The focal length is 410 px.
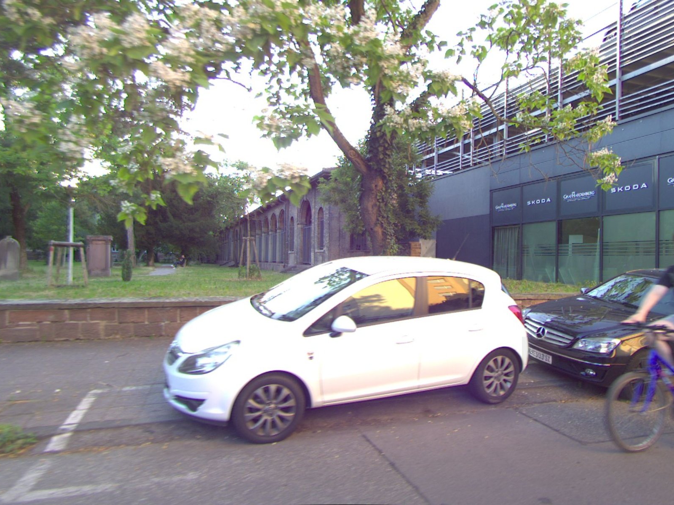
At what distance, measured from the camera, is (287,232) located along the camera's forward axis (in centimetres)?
3079

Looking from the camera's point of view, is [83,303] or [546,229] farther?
[546,229]

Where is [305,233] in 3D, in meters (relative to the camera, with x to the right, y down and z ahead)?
(-2.14, -1.23, 28.35)

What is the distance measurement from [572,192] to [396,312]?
13.1m

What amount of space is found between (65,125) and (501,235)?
20116 mm

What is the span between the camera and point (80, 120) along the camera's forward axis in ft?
14.4

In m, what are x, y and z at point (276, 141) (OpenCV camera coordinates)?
(-0.64, -1.12, 4.37)

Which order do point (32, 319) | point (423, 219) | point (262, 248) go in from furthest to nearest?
1. point (262, 248)
2. point (423, 219)
3. point (32, 319)

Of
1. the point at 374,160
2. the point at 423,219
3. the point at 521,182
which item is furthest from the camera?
the point at 423,219

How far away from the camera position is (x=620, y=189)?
13037 mm

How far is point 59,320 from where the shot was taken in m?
6.53

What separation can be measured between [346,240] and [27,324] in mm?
17932

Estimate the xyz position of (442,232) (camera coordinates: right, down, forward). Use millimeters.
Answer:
(5643, -991, 21886)

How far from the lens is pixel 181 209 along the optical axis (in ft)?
137

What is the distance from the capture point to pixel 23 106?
396cm

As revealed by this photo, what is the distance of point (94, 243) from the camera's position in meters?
19.3

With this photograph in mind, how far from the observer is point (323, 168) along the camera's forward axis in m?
22.3

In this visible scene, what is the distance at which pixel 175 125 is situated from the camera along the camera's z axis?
10.9 ft

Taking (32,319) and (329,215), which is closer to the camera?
(32,319)

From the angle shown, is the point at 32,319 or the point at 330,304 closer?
the point at 330,304

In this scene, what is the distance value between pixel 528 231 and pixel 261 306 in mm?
19721

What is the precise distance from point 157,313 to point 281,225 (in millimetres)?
27724

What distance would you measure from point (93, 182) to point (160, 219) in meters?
29.7
